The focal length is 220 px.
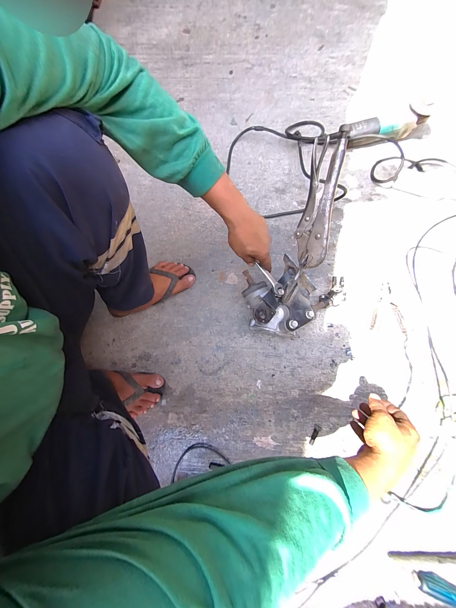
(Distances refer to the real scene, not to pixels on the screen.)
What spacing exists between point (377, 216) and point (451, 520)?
0.774m

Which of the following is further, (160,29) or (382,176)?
(160,29)

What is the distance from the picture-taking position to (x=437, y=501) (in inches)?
19.82

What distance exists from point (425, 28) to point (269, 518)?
2109mm

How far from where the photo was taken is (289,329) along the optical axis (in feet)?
1.586

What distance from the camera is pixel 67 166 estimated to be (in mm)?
192

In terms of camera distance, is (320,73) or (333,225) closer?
(333,225)

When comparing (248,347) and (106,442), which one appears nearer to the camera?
(106,442)

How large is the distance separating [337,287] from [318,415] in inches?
12.83

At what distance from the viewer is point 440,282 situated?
61.6cm

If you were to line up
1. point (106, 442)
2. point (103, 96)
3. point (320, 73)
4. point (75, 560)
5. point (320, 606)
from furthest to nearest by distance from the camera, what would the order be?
1. point (320, 73)
2. point (320, 606)
3. point (106, 442)
4. point (103, 96)
5. point (75, 560)

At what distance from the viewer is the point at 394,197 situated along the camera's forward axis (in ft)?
2.241

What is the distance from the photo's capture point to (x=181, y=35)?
0.885 m

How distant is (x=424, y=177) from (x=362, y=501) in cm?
88.6

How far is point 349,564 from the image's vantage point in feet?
1.574

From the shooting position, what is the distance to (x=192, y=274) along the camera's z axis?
611 millimetres

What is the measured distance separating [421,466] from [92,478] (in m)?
0.698

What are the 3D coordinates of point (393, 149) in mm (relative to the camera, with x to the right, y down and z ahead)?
(538, -502, 715)

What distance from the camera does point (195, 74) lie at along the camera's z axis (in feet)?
2.738

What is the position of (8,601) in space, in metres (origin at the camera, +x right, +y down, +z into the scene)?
(-0.132, 0.179, 0.132)

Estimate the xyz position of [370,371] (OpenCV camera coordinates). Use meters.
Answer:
(0.365, 0.173, 0.564)

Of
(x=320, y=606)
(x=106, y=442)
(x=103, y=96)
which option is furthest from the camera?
(x=320, y=606)

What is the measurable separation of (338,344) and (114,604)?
22.68 inches
